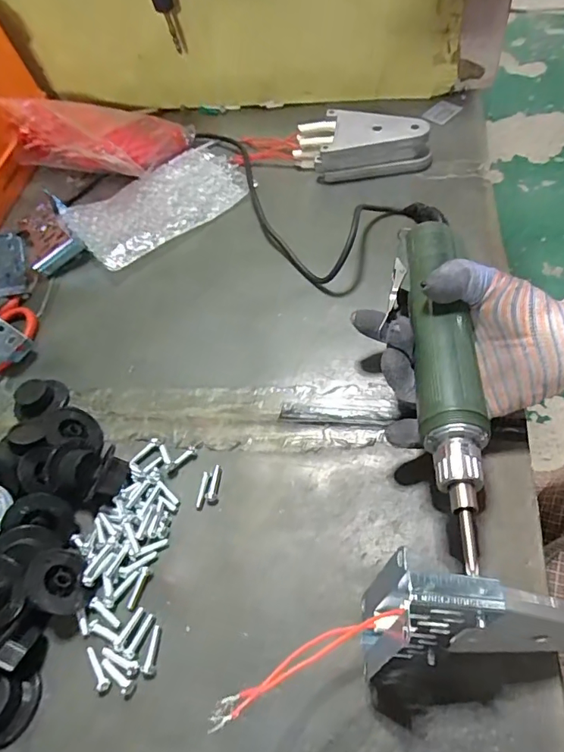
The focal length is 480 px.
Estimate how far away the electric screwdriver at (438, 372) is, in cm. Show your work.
Opposite edges: (417, 211), (478, 575)
Physical size across the line of sight ~ 23.6 cm
Size in the image = sqrt((478 - 417)**2 + (575 - 211)**2) = 369 px
Distance = focal length * physical size / size in the image = 480 * 23.6 / 369 = 30.7 cm
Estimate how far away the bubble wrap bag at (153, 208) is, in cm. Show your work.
Opposite edges: (83, 244), (240, 169)
Physical size across the line of sight ~ 16.9 cm
Size in the image = sqrt((240 - 83)**2 + (244 - 169)**2) = 174 px
Distance = focal length * physical size / size in the image = 480 * 16.9 / 174 = 46.6 cm
